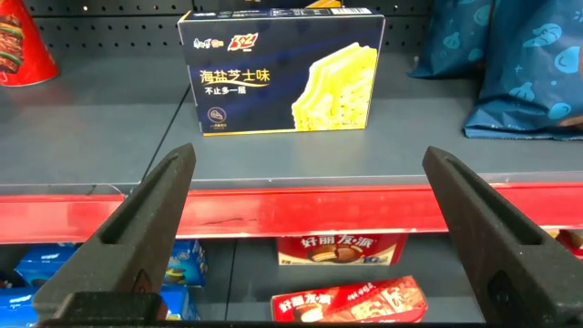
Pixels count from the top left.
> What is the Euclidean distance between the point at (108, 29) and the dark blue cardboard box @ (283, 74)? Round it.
About 33 cm apart.
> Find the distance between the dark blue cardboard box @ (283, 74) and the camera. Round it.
I'd estimate 28 cm.
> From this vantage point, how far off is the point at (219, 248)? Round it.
The point at (219, 248) sits about 63 cm away.
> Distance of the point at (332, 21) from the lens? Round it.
Depth: 26 cm.
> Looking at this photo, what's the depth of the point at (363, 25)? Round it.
27 cm from the camera.
